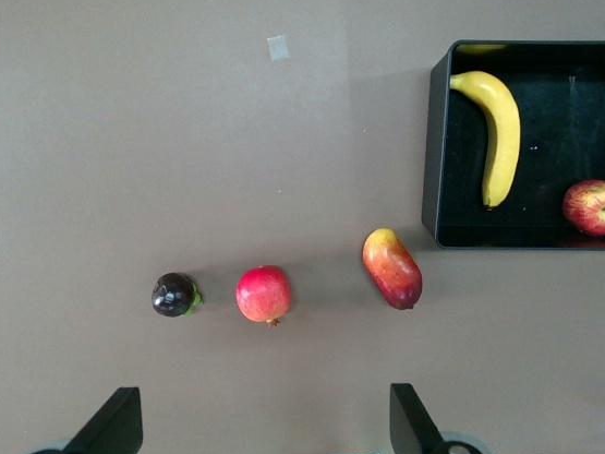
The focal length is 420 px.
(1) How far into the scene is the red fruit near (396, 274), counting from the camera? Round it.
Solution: I'd estimate 0.57 m.
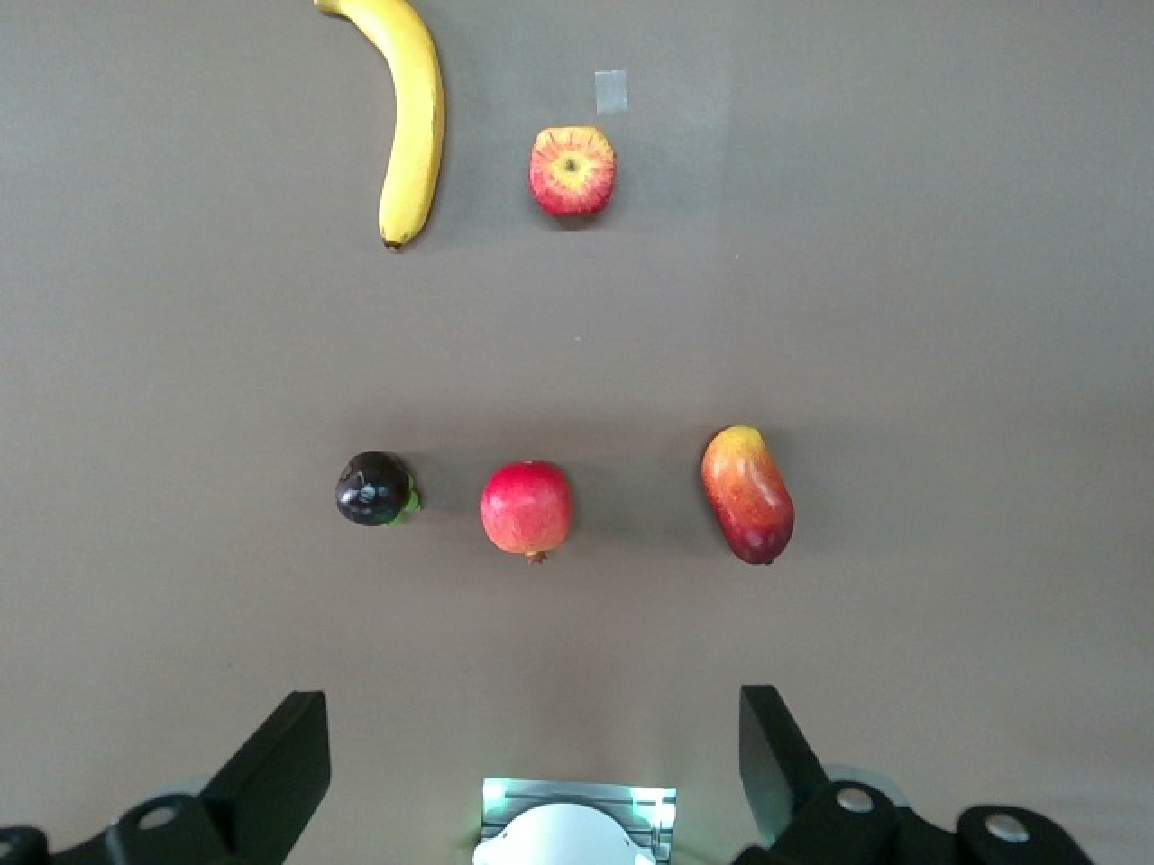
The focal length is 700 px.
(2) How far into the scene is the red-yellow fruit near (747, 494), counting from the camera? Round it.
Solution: I'd estimate 0.56 m.
